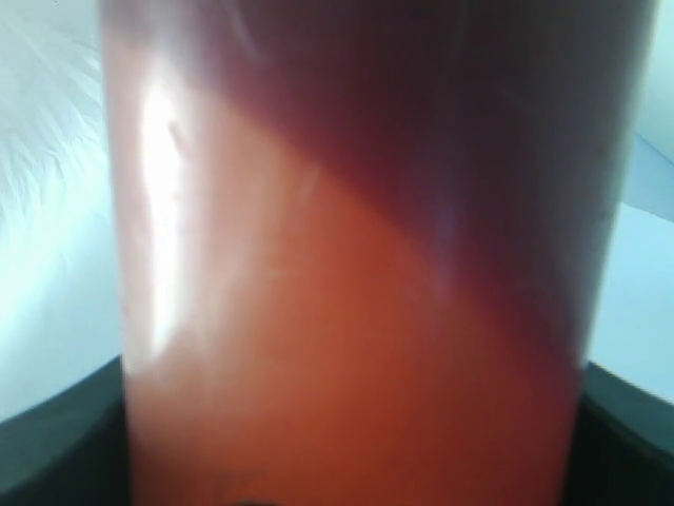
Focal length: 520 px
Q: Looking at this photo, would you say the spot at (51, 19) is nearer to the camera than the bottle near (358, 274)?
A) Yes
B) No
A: B)
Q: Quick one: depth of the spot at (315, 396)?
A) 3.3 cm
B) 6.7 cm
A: B)
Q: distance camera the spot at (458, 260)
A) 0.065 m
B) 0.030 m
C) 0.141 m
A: A)
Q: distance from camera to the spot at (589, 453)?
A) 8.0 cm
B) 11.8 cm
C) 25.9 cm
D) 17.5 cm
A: A)
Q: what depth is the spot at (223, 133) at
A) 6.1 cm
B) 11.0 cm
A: A)
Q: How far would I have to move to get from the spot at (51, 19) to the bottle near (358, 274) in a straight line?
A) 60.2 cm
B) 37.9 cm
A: B)
